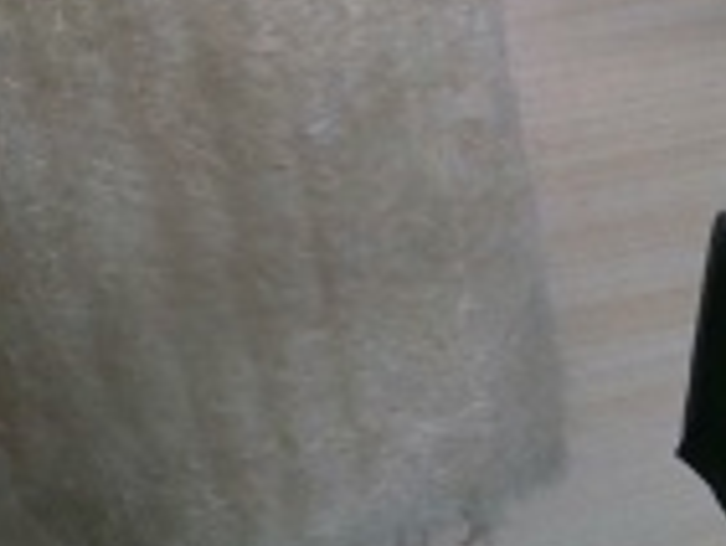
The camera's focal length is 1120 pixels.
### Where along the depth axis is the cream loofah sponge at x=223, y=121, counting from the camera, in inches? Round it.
Roughly 4 in.

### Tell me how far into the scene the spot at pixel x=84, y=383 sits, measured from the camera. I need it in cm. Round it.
Roughly 10 cm.

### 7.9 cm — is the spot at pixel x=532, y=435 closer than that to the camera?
Nope.

